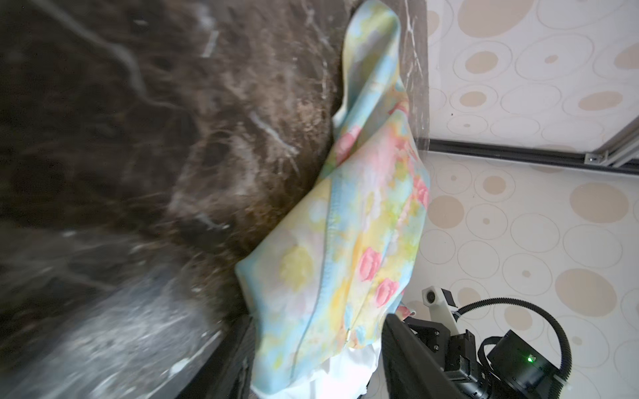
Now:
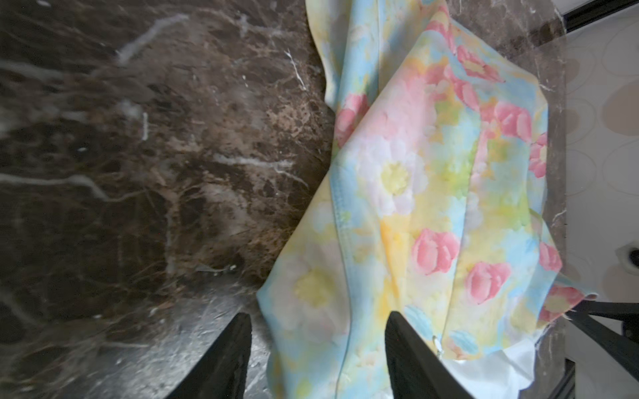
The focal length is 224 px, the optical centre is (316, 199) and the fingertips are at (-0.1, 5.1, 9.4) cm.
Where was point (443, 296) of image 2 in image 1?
[363, 298]
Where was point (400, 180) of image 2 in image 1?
[370, 205]
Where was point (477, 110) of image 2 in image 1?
[412, 178]
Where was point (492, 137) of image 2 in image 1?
[413, 198]
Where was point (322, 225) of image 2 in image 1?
[317, 218]
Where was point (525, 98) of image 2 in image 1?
[427, 183]
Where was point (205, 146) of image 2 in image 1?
[248, 99]
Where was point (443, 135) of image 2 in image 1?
[395, 185]
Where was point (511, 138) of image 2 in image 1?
[420, 204]
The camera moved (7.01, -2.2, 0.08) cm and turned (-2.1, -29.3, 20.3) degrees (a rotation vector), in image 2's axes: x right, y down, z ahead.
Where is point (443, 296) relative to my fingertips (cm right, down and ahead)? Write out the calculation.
In image 1: (363, 298)
Lens distortion: small
Corrected for the turn = (363, 298) rotated by (2.1, 29.3, -20.3) degrees = (554, 266)
Parallax in x = 554 - 443 = 111 px
Pixels from centre = 554 - 316 = 238 px
Depth = (focal length * move right - pixels from centre * move ahead) / parallax = (224 * 7.01 - 238 * 0.08) / 111 = (1570.24 - 19.04) / 111 = 1551.2 / 111 = 14.0 cm
Right of the camera ~ 7.9 cm
Down from the camera ~ 5.7 cm
From the fingertips = (right, down, depth) - fingertips = (7.9, 5.7, 14.0) - (-0.1, 5.1, 9.4) = (8.0, 0.6, 4.6) cm
Would closing now pinch that exact spot? no
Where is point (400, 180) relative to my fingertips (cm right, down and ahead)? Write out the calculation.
In image 1: (370, 205)
Lens distortion: small
Corrected for the turn = (370, 205) rotated by (2.1, 29.3, -20.3) degrees = (517, 147)
Parallax in x = 517 - 400 = 117 px
Pixels from centre = 517 - 316 = 201 px
Depth = (focal length * move right - pixels from centre * move ahead) / parallax = (224 * 7.01 - 201 * 0.08) / 117 = (1570.24 - 16.08) / 117 = 1554.16 / 117 = 13.3 cm
Right of the camera = (x - centre x) * depth / focal length = (400 - 316) * 13.3 / 224 = 5.0 cm
Down from the camera = (y - centre y) * depth / focal length = (180 - 199) * 13.3 / 224 = -1.1 cm
From the fingertips = (right, down, depth) - fingertips = (5.0, -1.1, 13.3) - (-0.1, 5.1, 9.4) = (5.1, -6.2, 3.9) cm
Would closing now pinch that exact spot? no
